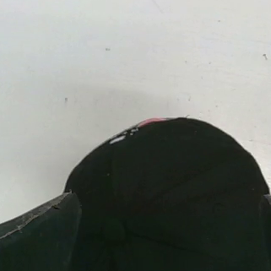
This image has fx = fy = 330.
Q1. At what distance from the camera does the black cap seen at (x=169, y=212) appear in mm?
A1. 269 mm

